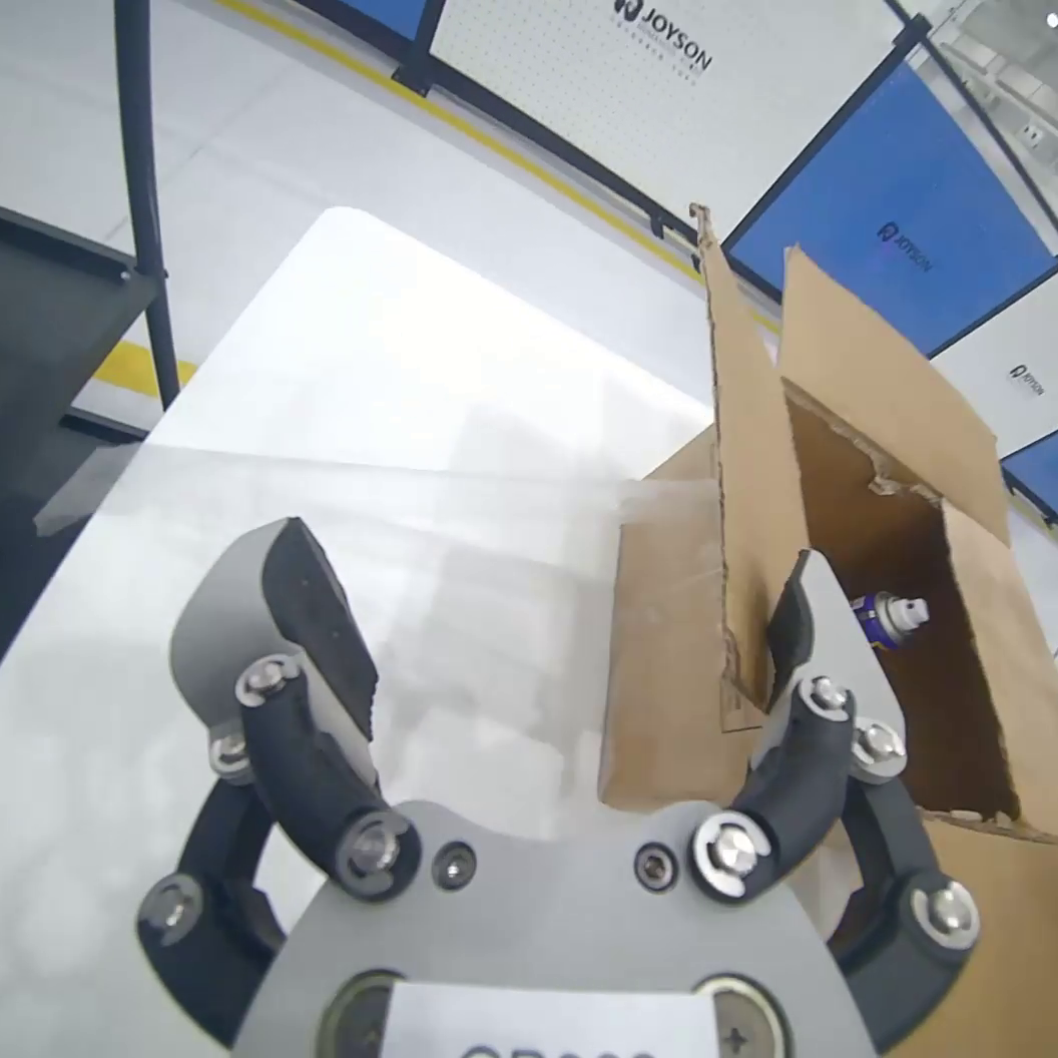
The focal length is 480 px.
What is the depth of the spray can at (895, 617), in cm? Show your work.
Real size ≈ 3.6 cm
Opposite edges: (882, 592), (905, 637)
Size in pixels = sqrt((905 - 882)^2 + (637 - 592)^2) = 51 px
Distance = focal length * real size / size in pixels = 480 * 3.6 / 51 = 33.9 cm
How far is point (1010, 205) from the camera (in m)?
2.018
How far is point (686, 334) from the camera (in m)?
2.004
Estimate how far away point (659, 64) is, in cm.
170.4
